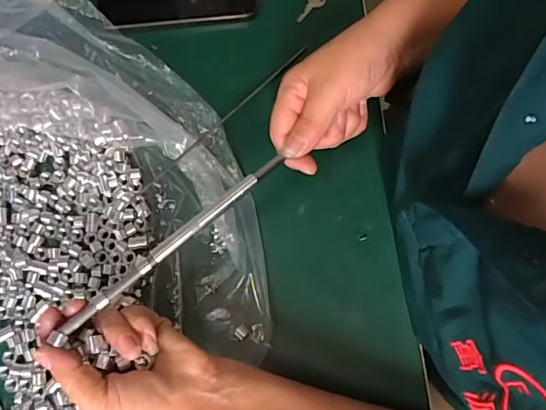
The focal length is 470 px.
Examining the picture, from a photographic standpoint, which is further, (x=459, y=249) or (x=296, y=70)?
(x=296, y=70)

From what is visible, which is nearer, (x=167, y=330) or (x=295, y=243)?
(x=167, y=330)

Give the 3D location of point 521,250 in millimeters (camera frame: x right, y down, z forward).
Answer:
(102, 19, 201)

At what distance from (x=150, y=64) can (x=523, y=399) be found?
0.371 metres

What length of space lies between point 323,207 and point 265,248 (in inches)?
2.49

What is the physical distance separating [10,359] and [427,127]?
0.369m

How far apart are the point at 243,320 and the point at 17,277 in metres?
0.199

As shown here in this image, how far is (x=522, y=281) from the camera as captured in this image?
192 mm

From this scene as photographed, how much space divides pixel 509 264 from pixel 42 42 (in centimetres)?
40.4

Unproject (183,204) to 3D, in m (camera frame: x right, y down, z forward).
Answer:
(-0.078, 0.000, 0.400)

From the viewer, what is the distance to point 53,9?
0.407 m

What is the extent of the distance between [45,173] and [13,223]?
5.3 centimetres

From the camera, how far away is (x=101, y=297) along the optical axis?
311mm

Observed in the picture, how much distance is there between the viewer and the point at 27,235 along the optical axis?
39.9 cm

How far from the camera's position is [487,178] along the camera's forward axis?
0.756 ft

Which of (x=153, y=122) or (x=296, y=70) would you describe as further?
(x=153, y=122)

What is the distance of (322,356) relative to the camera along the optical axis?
1.255 ft

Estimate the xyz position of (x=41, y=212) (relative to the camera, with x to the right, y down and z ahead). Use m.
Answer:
(-0.208, 0.007, 0.405)

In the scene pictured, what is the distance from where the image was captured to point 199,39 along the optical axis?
1.563ft

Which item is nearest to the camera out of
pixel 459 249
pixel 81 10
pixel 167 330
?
pixel 459 249

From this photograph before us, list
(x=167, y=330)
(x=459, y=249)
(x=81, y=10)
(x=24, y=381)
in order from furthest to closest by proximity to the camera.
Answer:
(x=81, y=10) → (x=24, y=381) → (x=167, y=330) → (x=459, y=249)

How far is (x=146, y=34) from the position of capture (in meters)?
0.461

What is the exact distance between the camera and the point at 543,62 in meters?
0.195
